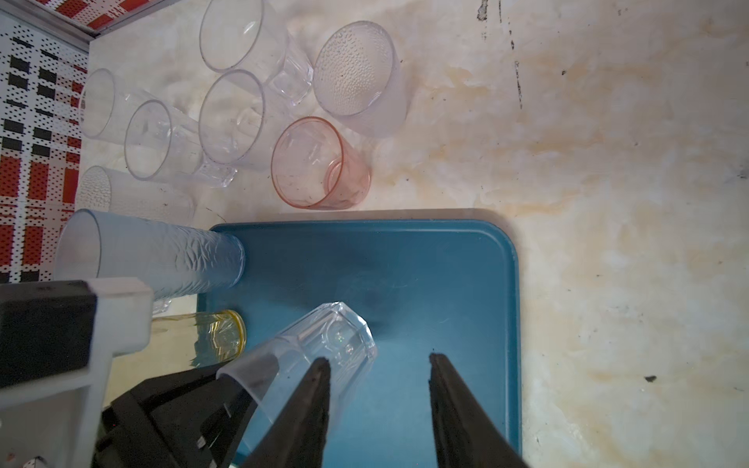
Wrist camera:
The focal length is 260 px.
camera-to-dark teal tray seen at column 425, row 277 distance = 25.5 centimetres
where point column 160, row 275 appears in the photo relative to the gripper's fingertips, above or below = Above
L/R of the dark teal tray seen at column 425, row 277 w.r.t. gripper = Right
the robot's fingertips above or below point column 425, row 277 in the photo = Below
